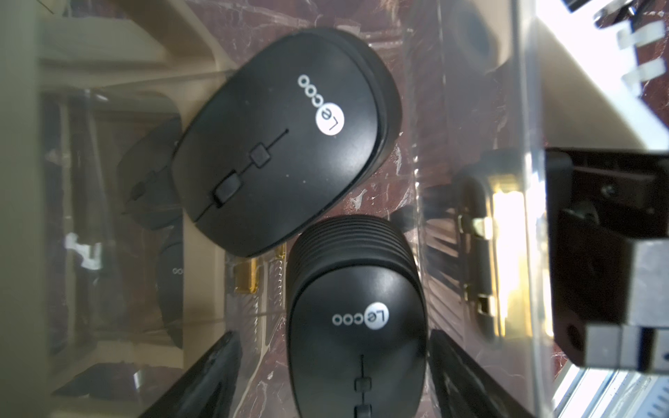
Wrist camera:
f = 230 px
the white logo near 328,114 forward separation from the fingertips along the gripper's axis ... 2.4 cm
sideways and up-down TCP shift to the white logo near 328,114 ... 0.2 cm to the left; 7.9 cm up
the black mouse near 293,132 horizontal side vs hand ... left
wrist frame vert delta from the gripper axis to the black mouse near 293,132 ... 7.3 cm up
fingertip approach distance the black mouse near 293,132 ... 2.3 cm
